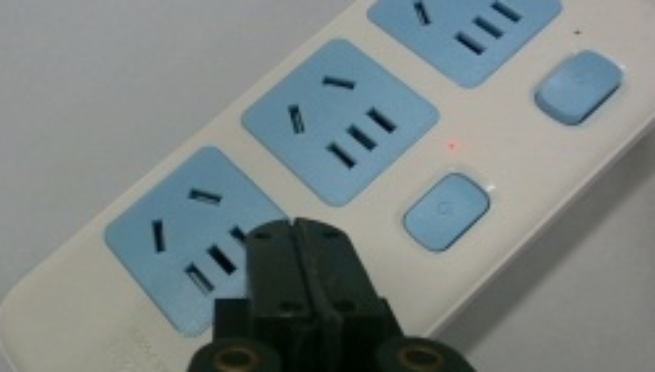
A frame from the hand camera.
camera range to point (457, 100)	13.8 cm
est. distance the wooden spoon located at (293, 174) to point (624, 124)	wooden spoon not found
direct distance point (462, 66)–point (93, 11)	13.0 cm
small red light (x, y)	(451, 148)
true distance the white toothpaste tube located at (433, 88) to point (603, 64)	not in frame
